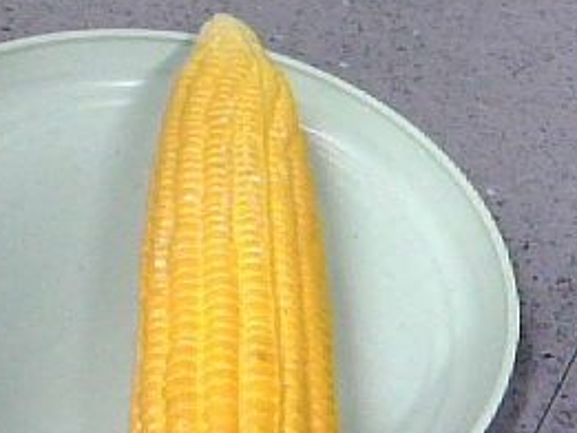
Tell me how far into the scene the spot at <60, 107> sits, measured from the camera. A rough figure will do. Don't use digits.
thirty-seven centimetres
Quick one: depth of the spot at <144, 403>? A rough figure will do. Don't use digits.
twenty-six centimetres
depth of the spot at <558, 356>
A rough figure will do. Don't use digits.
thirty-five centimetres
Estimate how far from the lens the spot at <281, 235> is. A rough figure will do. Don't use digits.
thirty centimetres
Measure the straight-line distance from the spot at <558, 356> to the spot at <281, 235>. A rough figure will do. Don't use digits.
eleven centimetres
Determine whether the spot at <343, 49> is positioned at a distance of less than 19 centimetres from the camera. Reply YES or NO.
NO
